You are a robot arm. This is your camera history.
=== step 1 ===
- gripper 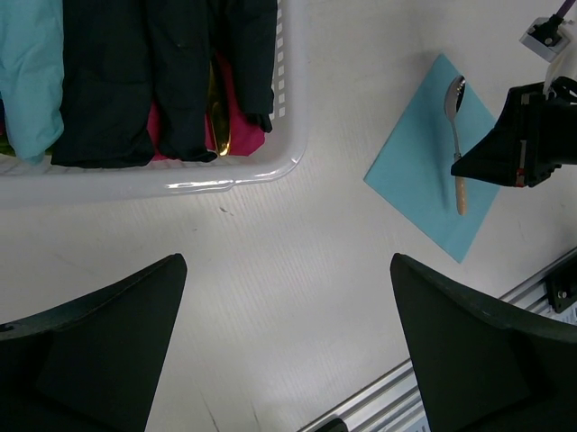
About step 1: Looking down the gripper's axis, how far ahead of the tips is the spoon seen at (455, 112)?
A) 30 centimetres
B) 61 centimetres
A
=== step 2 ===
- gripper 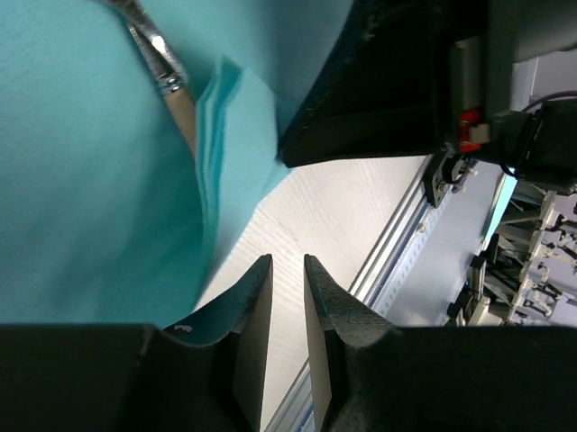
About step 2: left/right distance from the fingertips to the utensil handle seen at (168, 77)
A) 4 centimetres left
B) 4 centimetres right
A
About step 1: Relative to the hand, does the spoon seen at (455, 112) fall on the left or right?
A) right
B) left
A
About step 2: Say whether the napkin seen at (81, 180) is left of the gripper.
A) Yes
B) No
A
